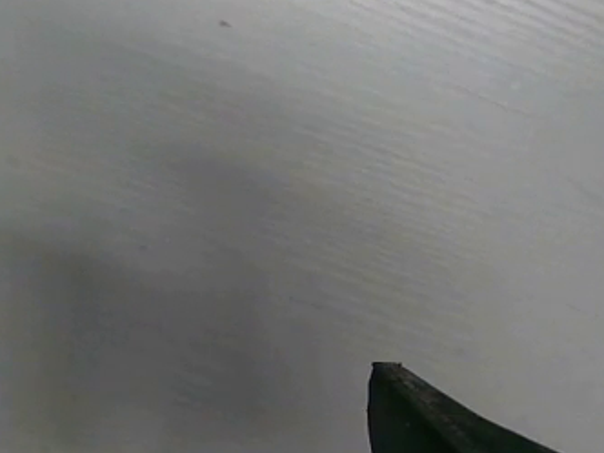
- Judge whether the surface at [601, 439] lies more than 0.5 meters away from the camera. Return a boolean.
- false
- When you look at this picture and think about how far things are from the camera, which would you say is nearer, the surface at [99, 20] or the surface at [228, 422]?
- the surface at [99, 20]
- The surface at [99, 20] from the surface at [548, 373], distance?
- 0.175 meters
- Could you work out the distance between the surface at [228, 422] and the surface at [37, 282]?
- 0.080 meters
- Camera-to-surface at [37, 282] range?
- 0.221 meters
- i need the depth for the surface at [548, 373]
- 0.237 meters
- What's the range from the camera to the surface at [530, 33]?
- 0.207 meters
